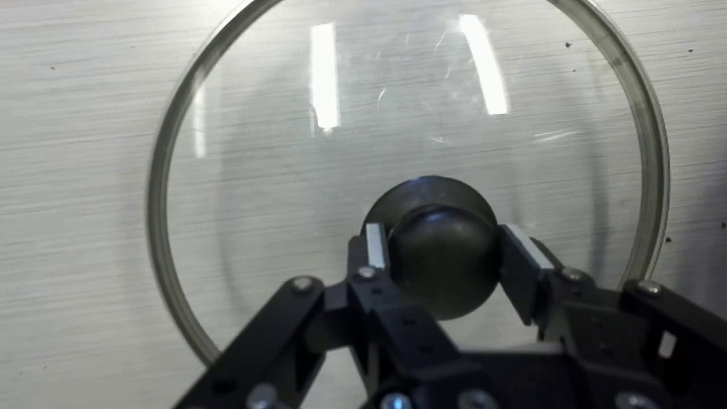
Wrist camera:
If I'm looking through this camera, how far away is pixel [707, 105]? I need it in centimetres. Roughly 26.6 centimetres.
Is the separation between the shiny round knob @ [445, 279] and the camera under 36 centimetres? Yep.
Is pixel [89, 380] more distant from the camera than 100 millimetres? Yep.
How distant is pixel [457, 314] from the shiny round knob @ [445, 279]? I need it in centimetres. Roughly 1.6 centimetres.
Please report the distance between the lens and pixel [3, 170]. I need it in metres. Roughly 0.250 metres.
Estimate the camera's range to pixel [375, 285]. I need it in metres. Roughly 0.120 metres.
